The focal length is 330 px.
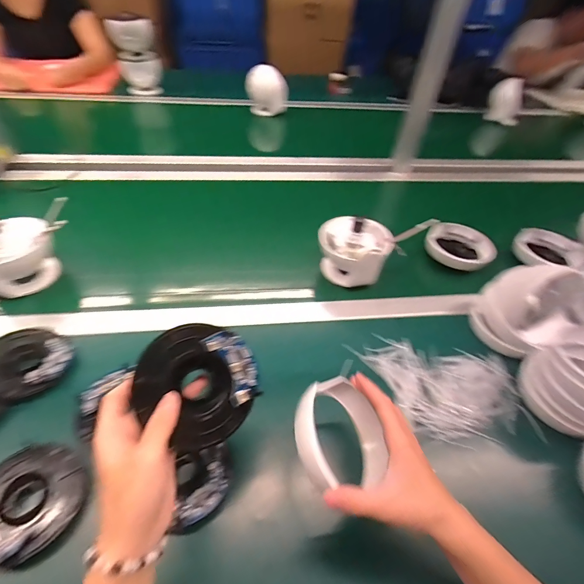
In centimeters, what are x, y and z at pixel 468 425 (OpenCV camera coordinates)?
(22.9, 17.4, 42.6)

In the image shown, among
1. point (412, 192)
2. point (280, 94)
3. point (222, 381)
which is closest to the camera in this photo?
point (222, 381)

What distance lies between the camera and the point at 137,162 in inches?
36.40

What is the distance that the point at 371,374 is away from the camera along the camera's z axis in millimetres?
463

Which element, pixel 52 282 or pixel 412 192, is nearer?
pixel 52 282

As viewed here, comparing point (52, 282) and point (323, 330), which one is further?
point (52, 282)

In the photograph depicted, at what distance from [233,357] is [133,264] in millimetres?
923

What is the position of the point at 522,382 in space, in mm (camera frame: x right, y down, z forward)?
(322, 127, 459)

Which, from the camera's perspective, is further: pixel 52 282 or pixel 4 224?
pixel 52 282

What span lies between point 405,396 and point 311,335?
0.156 meters

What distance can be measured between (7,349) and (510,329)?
687mm

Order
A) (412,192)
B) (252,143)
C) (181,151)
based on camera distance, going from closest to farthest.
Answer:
(412,192)
(252,143)
(181,151)

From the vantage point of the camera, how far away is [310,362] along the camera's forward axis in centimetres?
49.7

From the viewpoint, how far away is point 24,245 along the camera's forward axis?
511 millimetres

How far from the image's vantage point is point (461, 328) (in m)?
0.531

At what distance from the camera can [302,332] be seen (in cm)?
50.7

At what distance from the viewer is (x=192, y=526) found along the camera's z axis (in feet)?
1.042

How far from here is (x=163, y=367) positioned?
0.881ft

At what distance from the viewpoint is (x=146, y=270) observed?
3.575 ft

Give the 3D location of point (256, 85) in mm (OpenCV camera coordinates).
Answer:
(-118, -678, 1076)

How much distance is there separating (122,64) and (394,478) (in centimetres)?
144.2

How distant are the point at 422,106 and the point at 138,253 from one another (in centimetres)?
91.6

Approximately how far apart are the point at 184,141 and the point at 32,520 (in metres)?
1.319
